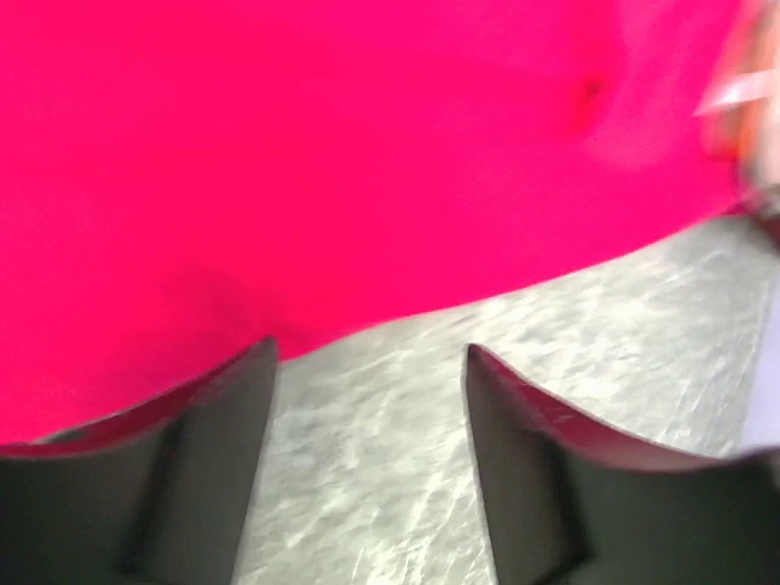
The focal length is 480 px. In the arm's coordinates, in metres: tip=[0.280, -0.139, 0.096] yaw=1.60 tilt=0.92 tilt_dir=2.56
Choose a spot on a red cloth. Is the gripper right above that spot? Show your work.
Red cloth: at (232, 171)
Going straight down, the gripper lands at: (257, 304)
Gap right in the picture: about -0.009 m
Gap up in the picture: about 0.061 m
Picture right, in the arm's axes = (cos(yaw), sin(yaw)) = (cos(1.60), sin(1.60)) = (-0.029, 1.000)
Picture up, in the arm's axes = (-sin(yaw), cos(yaw)) = (-1.000, -0.029)
Move = gap right * picture right + gap up * picture up = -0.009 * (-0.029, 1.000) + 0.061 * (-1.000, -0.029) = (-0.061, -0.011) m
Target = tip + move = (0.280, -0.139) + (-0.061, -0.011) = (0.219, -0.150) m
Length of the move = sqrt((-0.061)^2 + (-0.011)^2) = 0.062 m
Lined up (within 0.02 m)? 0.062 >= 0.02, so no
